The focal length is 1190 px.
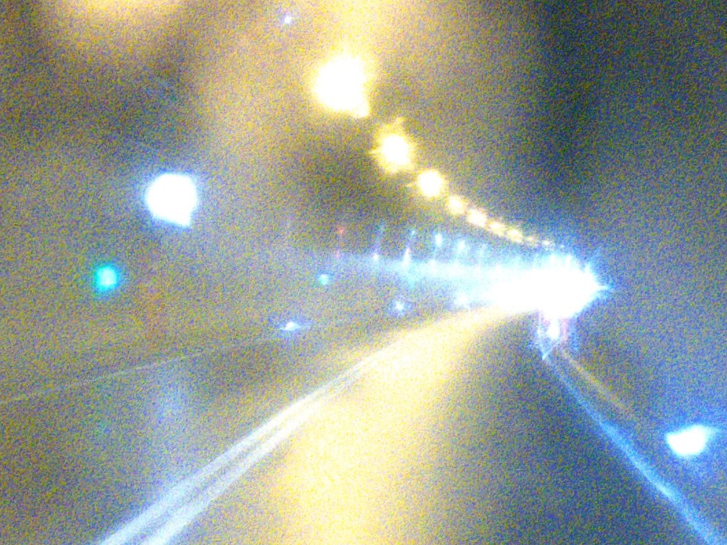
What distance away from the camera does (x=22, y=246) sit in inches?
776

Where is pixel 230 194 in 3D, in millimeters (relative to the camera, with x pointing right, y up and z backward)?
(-3611, 2046, -33211)

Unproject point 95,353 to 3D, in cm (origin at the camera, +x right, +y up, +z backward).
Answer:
(-478, -137, -2190)

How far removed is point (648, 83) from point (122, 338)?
1158cm

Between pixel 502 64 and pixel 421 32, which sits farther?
pixel 502 64

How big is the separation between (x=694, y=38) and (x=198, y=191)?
17740 millimetres

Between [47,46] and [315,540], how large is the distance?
1286 cm

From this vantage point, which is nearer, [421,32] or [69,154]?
[421,32]

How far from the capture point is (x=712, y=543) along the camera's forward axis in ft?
23.3

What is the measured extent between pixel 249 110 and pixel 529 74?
7.48m

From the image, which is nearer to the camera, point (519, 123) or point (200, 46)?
point (200, 46)

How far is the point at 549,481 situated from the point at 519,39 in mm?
10426

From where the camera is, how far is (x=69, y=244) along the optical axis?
2168 cm

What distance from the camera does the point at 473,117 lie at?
89.0 ft

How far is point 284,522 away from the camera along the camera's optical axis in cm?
753

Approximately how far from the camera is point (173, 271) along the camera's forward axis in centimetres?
2844

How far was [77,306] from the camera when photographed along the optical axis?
21.5 metres

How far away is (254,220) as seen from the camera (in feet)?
120

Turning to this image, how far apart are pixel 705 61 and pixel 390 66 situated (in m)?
7.77

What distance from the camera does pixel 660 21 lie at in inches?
609

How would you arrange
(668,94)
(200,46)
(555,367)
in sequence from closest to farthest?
(668,94)
(200,46)
(555,367)

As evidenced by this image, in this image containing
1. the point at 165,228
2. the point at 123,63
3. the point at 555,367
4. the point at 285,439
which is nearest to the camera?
the point at 285,439

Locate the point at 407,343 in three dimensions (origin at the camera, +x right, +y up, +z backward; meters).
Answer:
(1.07, -1.65, -29.09)
